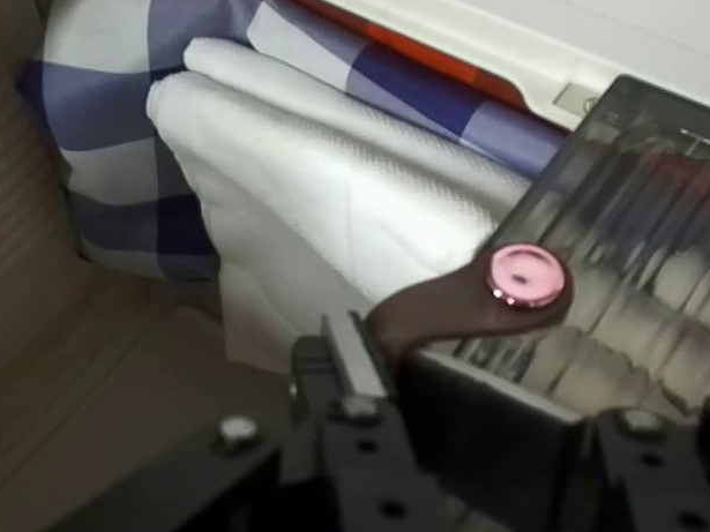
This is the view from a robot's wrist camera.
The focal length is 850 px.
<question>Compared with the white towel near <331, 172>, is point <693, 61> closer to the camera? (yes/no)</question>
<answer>Yes.</answer>
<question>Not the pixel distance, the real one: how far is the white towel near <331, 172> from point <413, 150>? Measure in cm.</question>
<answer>2.7 cm.</answer>
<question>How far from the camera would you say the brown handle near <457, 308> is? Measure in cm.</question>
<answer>17.1 cm.</answer>
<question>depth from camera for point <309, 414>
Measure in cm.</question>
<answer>13.7 cm.</answer>
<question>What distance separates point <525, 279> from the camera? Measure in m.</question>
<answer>0.175 m.</answer>
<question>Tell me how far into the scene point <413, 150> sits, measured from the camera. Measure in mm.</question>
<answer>269 mm.</answer>
